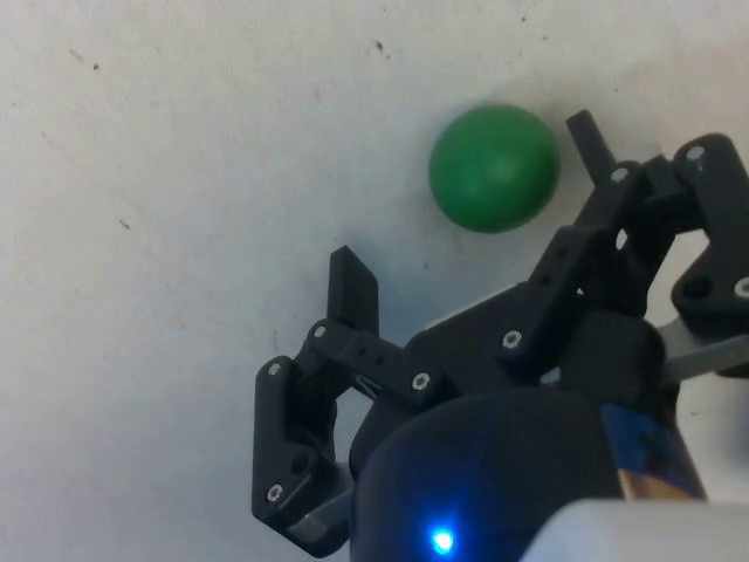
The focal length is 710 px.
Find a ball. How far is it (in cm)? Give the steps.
Pixel: (492, 169)
Endpoints: (428, 168), (558, 168)
Size in pixels = 558 - 428 = 130 px
Physical size ~ 4.2 cm
Distance from the camera = focal length * physical size / size in pixels = 710 * 4.2 / 130 = 22.9 cm
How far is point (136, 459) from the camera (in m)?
0.387
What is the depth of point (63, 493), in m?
0.410
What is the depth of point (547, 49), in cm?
23.7
